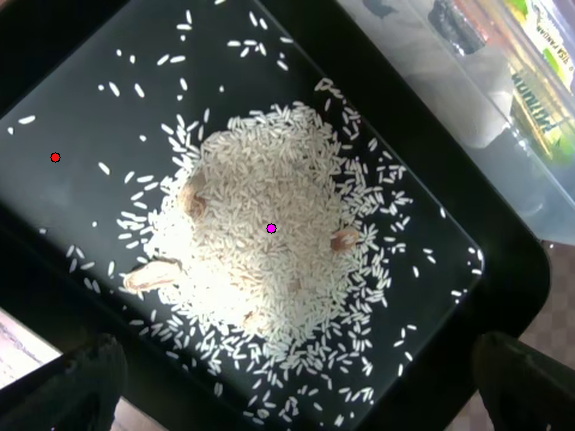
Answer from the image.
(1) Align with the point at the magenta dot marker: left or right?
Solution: left
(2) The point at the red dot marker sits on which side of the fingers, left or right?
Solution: left
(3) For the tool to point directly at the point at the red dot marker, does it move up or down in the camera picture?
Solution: up
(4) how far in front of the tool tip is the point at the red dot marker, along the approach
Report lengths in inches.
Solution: 4.2 inches
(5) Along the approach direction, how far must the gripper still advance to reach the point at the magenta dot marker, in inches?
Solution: 4.5 inches
